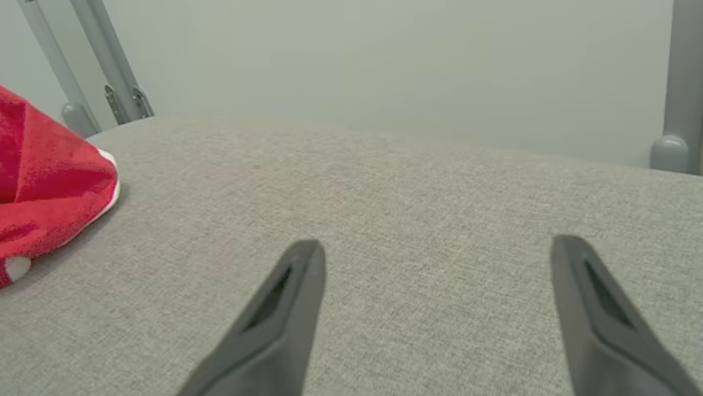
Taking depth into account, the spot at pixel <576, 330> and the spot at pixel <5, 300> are 13.1 inches apart.
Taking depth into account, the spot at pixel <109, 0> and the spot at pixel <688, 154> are 40.4 inches apart.
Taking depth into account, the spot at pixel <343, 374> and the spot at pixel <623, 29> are 20.1 inches apart.
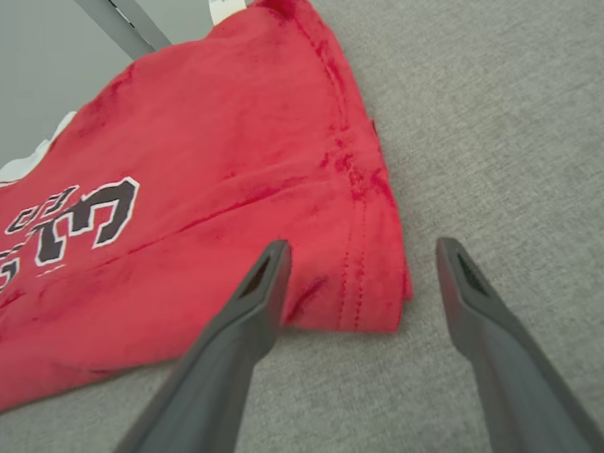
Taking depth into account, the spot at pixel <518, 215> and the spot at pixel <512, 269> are 0.8 inches apart.
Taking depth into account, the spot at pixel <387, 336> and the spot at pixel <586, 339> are 2.2 inches apart.
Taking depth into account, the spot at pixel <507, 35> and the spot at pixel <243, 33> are 6.2 inches apart.
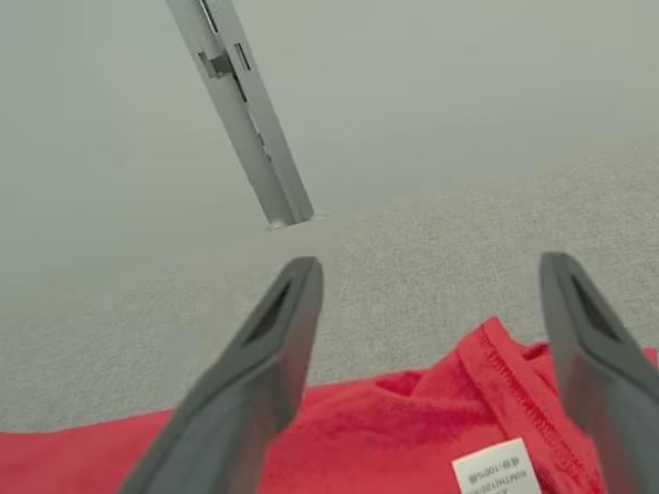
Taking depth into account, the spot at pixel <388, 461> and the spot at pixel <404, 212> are 10.5 inches apart.
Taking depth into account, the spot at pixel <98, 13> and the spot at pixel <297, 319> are 31.1 inches apart.
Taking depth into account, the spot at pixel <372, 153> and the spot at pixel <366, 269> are 17.2 inches apart.
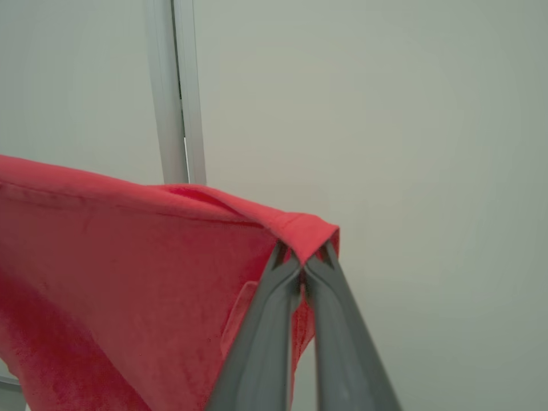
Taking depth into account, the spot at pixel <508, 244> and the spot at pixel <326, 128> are 14.0 inches apart.
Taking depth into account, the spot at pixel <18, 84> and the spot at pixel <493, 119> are 31.0 inches apart.
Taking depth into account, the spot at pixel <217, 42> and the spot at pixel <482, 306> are 24.6 inches apart.
